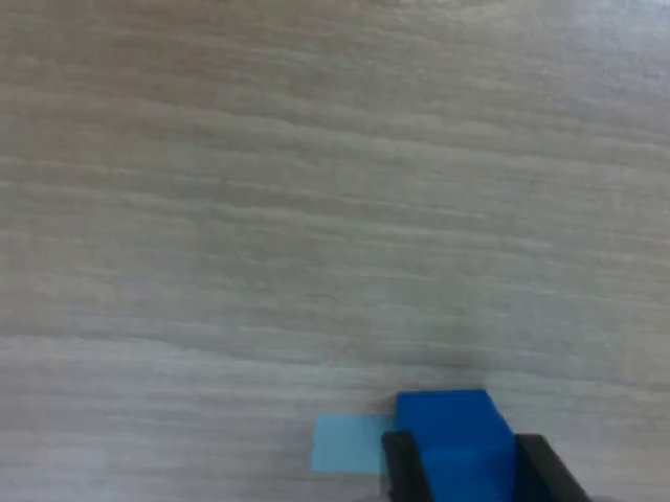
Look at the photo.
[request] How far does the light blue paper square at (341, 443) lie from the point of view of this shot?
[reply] ~0.179 meters
